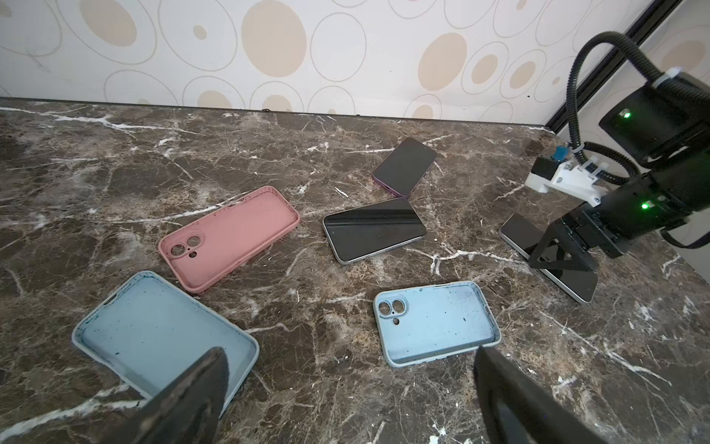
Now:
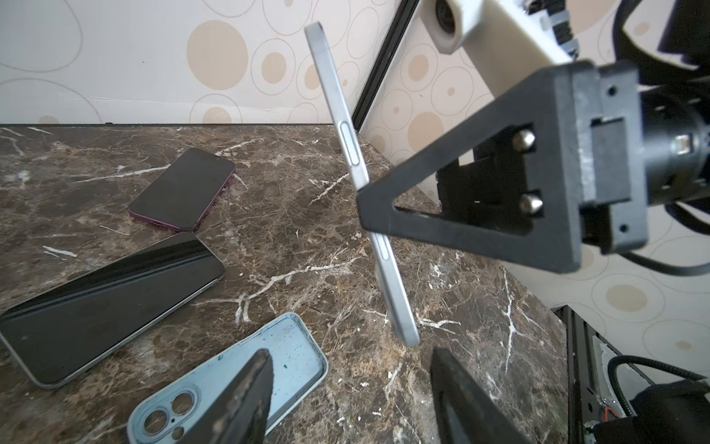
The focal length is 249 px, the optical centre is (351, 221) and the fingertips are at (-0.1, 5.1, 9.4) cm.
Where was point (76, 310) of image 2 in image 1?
[351, 227]
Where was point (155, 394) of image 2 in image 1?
[387, 291]
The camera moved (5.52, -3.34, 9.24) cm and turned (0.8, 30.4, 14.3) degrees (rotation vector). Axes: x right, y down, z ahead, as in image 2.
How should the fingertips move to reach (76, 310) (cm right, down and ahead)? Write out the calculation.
Same point in image 1: (351, 227)
Lens distortion: small
Corrected for the turn = (351, 227) rotated by (-0.8, -30.4, -14.3) degrees = (209, 250)
Disparity in x = 209 - 76 = 133 px
Pixels from centre = 209 - 351 = -142 px
Depth = (focal length * move right - pixels from centre * move ahead) / disparity = (249 * 5.52 - (-142) * 9.24) / 133 = (1374.48 - (-1312.08)) / 133 = 2686.56 / 133 = 20.2 cm
Right of the camera: about -22.4 cm
Down from the camera: about 6.7 cm
From the fingertips = (right, down, depth) - fingertips = (-22.4, 6.7, 20.2) - (-0.1, 5.1, 9.4) = (-22.3, 1.6, 10.8) cm
Is that point where the fingertips would close? no
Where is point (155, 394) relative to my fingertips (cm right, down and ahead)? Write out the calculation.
Same point in image 1: (387, 291)
Lens distortion: small
Corrected for the turn = (387, 291) rotated by (-0.8, -30.4, -14.3) degrees = (269, 304)
Disparity in x = 269 - 155 = 114 px
Pixels from centre = 269 - 351 = -82 px
Depth = (focal length * move right - pixels from centre * move ahead) / disparity = (249 * 5.52 - (-82) * 9.24) / 114 = (1374.48 - (-757.68)) / 114 = 2132.16 / 114 = 18.7 cm
Right of the camera: about -14.7 cm
Down from the camera: about 12.1 cm
From the fingertips = (right, down, depth) - fingertips = (-14.7, 12.1, 18.7) - (-0.1, 5.1, 9.4) = (-14.6, 7.0, 9.3) cm
Is that point where the fingertips would close? no
